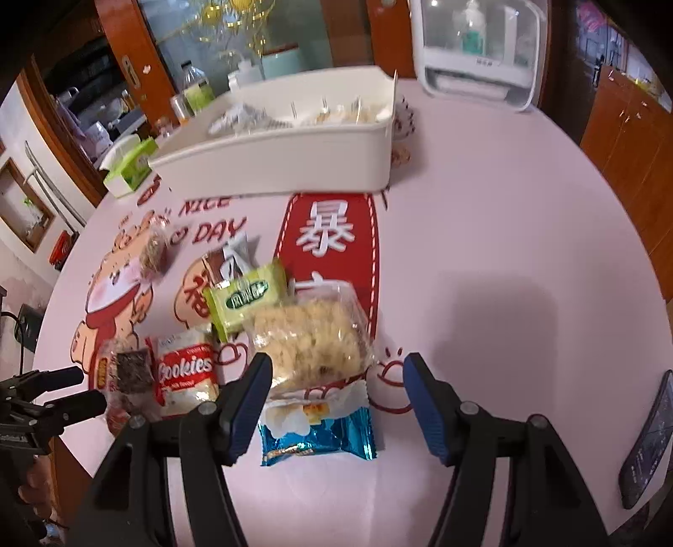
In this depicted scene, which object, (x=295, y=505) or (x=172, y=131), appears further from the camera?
(x=172, y=131)

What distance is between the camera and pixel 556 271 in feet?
0.593

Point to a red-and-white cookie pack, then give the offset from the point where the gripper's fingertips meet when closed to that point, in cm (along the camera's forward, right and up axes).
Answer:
[187, 373], offset (4.3, -12.0, -3.0)

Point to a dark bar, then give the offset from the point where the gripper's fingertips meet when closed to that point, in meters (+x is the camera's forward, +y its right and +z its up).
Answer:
[133,370], offset (0.037, -0.181, -0.035)

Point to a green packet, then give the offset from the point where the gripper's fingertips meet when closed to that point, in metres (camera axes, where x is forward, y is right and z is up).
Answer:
[248,297], offset (0.062, -0.070, 0.031)

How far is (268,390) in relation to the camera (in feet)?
0.349

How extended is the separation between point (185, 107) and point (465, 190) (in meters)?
0.739

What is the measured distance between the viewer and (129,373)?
16.3cm

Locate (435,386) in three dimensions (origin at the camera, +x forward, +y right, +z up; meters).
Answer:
(0.088, 0.037, -0.036)

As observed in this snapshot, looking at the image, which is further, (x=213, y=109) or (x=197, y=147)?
(x=213, y=109)

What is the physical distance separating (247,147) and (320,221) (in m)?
0.107

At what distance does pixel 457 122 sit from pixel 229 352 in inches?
17.98

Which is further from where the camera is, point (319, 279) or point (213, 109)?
point (213, 109)

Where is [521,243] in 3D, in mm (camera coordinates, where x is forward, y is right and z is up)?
(201, 180, 45)

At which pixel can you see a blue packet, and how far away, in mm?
(316, 434), 135 mm

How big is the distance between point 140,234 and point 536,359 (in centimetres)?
50.6

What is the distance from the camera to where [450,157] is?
0.275 m

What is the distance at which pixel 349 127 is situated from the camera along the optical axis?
0.587 ft

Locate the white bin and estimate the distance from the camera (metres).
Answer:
(286, 160), 0.227 metres

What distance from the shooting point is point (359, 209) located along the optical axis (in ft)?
0.811

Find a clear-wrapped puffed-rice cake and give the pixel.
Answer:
[311, 341]

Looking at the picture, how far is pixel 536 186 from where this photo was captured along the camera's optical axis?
236 millimetres

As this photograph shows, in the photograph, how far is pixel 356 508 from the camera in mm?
124
